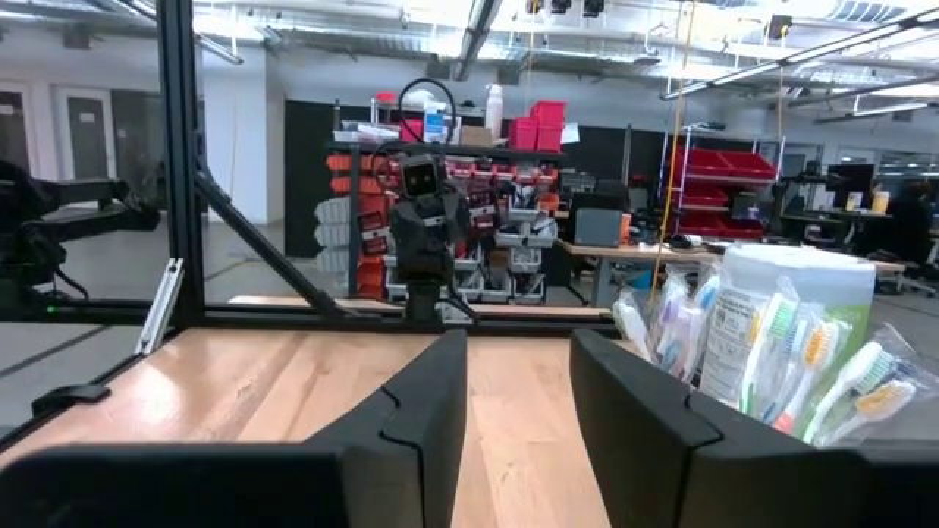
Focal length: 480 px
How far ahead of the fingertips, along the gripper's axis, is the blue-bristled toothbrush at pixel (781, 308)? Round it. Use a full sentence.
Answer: Moving straight along its axis, the tool tip reaches the level of the blue-bristled toothbrush at pixel (781, 308) after 21 cm.
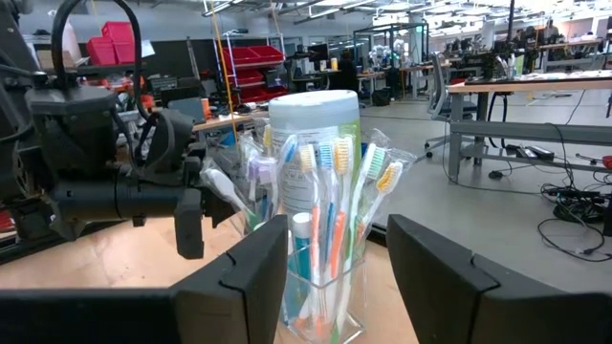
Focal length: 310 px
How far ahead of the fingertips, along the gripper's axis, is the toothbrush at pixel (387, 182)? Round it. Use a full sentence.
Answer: Moving straight along its axis, the tool tip reaches the level of the toothbrush at pixel (387, 182) after 14 cm.
